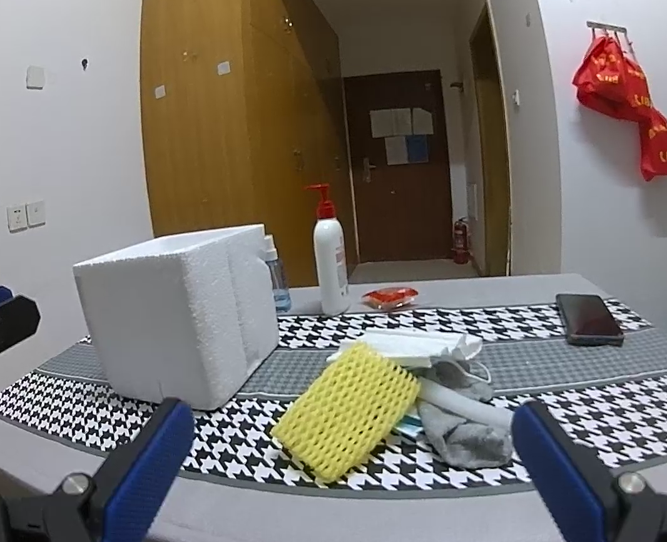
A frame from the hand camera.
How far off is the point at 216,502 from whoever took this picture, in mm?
234 mm.

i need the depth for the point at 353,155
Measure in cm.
400.3 cm.

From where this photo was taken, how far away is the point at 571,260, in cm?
132.2 cm.

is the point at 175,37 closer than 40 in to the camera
No.

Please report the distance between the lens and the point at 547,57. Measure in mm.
1180 mm.

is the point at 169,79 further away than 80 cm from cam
Yes.

